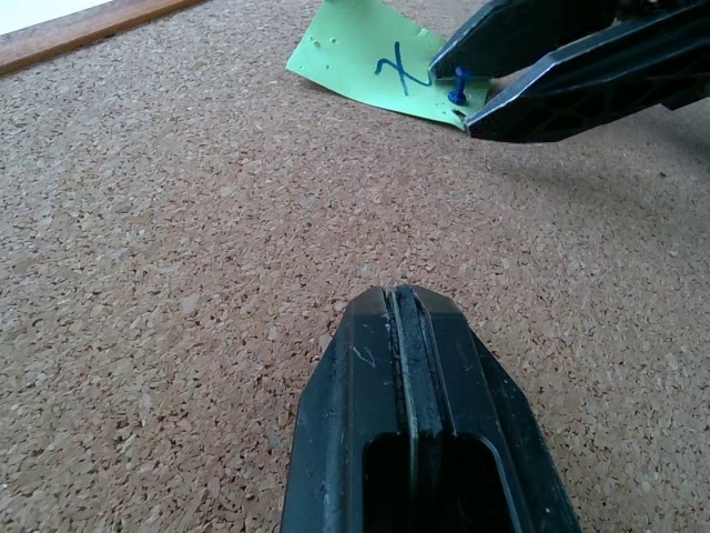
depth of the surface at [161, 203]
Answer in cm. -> 11.8 cm
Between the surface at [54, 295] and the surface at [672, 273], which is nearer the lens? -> the surface at [54, 295]
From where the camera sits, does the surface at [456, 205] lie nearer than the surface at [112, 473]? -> no
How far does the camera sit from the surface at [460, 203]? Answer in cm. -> 13.6 cm
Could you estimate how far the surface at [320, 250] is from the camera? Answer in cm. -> 11.7 cm
